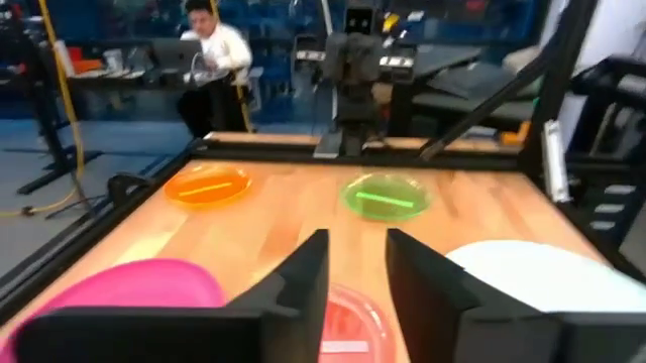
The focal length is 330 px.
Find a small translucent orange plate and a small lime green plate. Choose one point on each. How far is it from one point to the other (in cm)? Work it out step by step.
Small translucent orange plate: at (205, 187), depth ≈ 61.6 cm
Small lime green plate: at (385, 197), depth ≈ 58.3 cm
Difference across the image ≈ 33.3 cm
Depth difference = 61.6 - 58.3 = 3.3 cm
Total distance = sqrt(difference across the image^2 + depth difference^2) = sqrt(33.3^2 + 3.3^2) = 33.5 cm
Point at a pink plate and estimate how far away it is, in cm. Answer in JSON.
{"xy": [148, 282], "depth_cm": 38.7}
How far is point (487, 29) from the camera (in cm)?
316.0
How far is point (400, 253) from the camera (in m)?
0.088
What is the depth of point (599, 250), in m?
0.461
